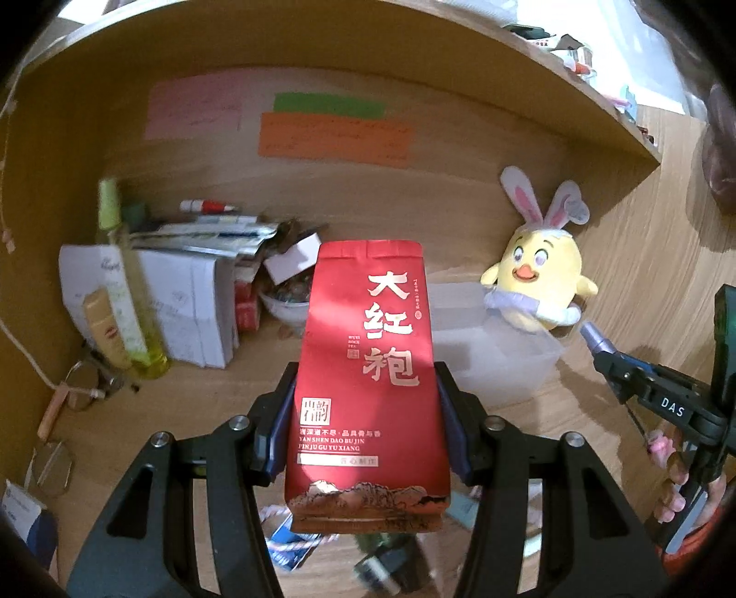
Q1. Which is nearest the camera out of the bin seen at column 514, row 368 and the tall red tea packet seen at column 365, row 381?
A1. the tall red tea packet

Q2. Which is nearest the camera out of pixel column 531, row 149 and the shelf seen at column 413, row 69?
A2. the shelf seen at column 413, row 69

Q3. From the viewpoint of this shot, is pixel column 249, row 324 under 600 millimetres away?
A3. yes

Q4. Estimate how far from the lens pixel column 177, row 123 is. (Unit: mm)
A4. Close to 263 millimetres.

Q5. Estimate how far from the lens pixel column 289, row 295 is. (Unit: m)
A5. It's roughly 0.33 metres from the lens.

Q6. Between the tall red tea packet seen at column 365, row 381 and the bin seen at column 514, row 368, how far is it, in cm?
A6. Just about 21 centimetres.

